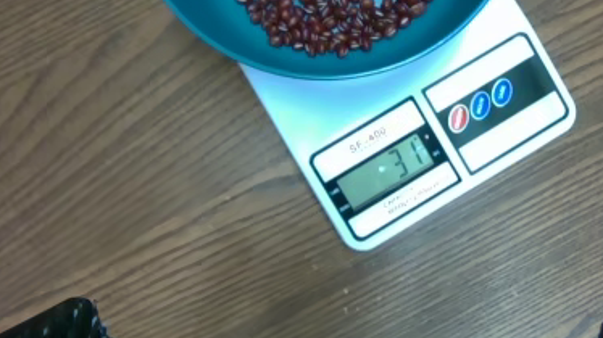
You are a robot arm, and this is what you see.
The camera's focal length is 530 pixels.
Q1. Point [89, 255] — depth? In metres, please.
A1. 0.324 meters

Q2. From the camera, how far is point [168, 322]? In metres, please.
A2. 0.317 meters

Q3. camera to point [87, 110] distance pls
In metres, please.
A3. 0.328 meters

Q4. Tell me how far it is between point [89, 255] and point [87, 110]. In metres, please.
A4. 0.086 meters

